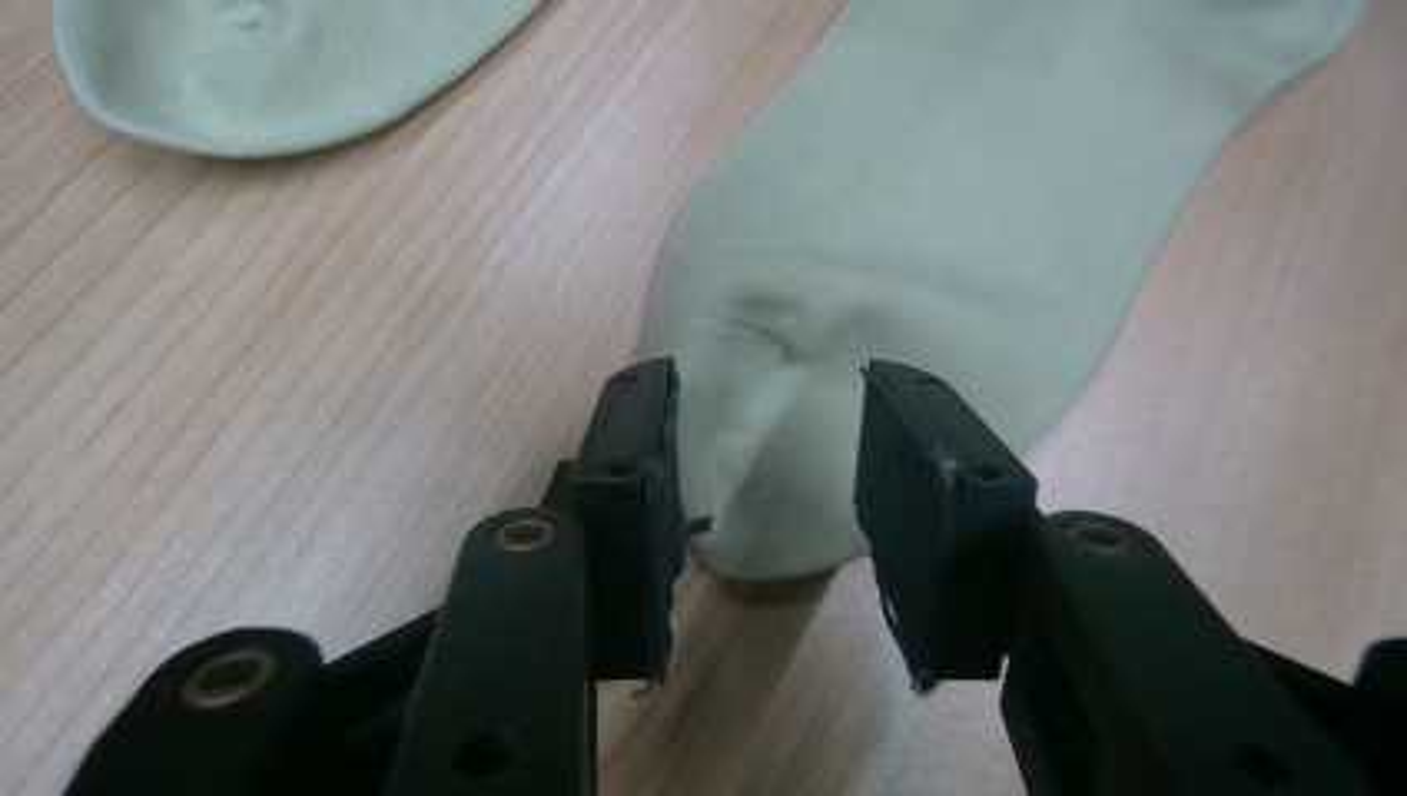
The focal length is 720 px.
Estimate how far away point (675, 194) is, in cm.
13.6
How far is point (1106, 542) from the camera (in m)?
0.07
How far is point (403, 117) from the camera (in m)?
0.14
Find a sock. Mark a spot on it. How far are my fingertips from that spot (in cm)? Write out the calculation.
Where the fingertips would meet: pixel (765, 446), depth: about 11.4 cm
Sock: pixel (924, 223), depth: about 13.3 cm
Forward = object depth - fingertip depth = 13.3 - 11.4 = 1.9 cm
Right of the fingertips: about 3.1 cm
Down from the fingertips: about -4.0 cm
Straight-line distance = sqrt(forward^2 + right^2 + down^2) = sqrt(1.9^2 + 3.1^2 + (-4.0)^2) = 5.4 cm
